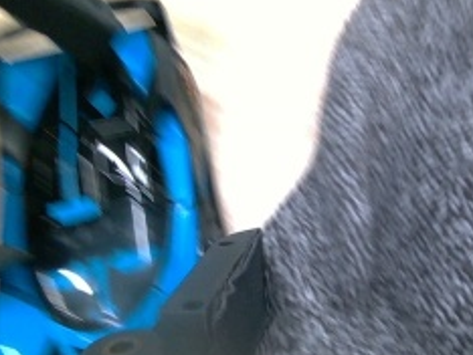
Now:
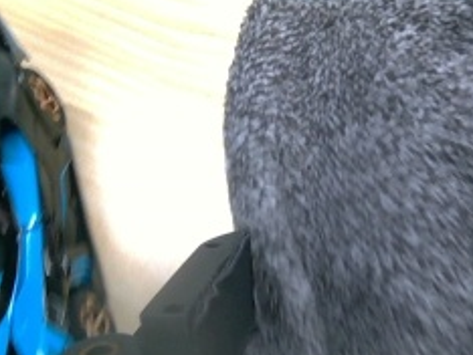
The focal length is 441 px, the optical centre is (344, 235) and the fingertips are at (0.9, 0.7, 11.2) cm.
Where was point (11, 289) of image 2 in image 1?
[163, 264]
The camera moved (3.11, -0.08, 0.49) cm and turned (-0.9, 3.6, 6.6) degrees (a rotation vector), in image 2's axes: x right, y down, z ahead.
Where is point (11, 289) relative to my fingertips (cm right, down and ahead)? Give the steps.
Same point in image 1: (163, 264)
Lens distortion: small
Without the rotation = (163, 264) rotated by (0.9, -3.6, -6.6) degrees = (134, 281)
Disparity in x = 134 - 11 = 123 px
Pixels from centre = 134 - 344 = -210 px
Depth = (focal length * move right - pixels from centre * move ahead) / disparity = (441 * 3.11 - (-210) * 0.49) / 123 = (1371.51 - (-102.9)) / 123 = 1474.41 / 123 = 12.0 cm
Right of the camera = (x - centre x) * depth / focal length = (11 - 344) * 12.0 / 441 = -9.1 cm
Down from the camera = (y - centre y) * depth / focal length = (289 - 235) * 12.0 / 441 = 1.5 cm
From the fingertips = (right, down, depth) - fingertips = (-9.1, 1.5, 12.0) - (0.9, 0.7, 11.2) = (-10.0, 0.8, 0.8) cm
Between the fingers? no
